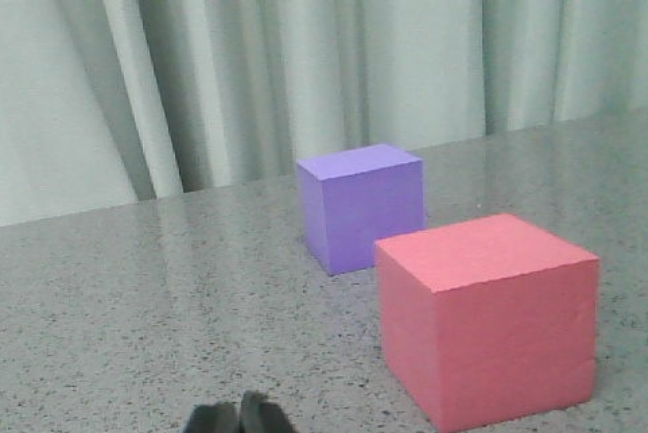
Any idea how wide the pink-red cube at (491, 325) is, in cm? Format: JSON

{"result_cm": 8.5}

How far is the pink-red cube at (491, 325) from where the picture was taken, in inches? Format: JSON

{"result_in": 9.0}

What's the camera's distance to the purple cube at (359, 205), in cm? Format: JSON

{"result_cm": 38.2}

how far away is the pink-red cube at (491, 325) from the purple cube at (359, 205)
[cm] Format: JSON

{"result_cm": 16.6}

